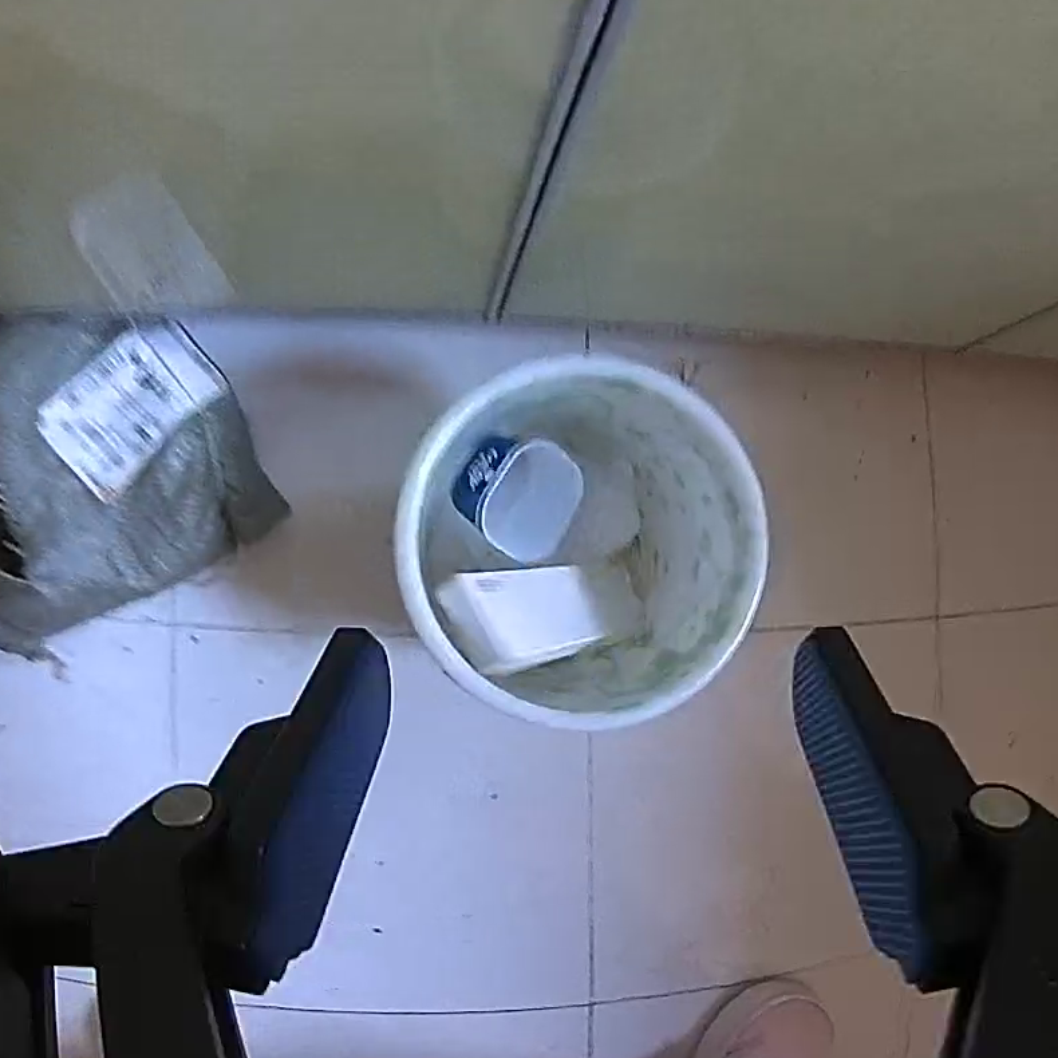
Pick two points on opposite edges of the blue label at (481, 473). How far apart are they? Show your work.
Actual size ≈ 4.7 cm
Edge pixels: (462, 513), (500, 435)
Apparent size = √((500 - 462)² + (513 - 435)²) = 87 px
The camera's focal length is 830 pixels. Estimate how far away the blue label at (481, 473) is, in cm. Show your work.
Depth = focal length · actual size / apparent size = 830 · 4.7 / 87 = 44.8 cm
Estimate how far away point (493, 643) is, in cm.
38.7
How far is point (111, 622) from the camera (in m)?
0.470
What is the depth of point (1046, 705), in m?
0.605
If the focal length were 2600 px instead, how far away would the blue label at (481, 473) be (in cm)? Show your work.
Depth = focal length · actual size / apparent size = 2600 · 4.7 / 87 = 140.5 cm
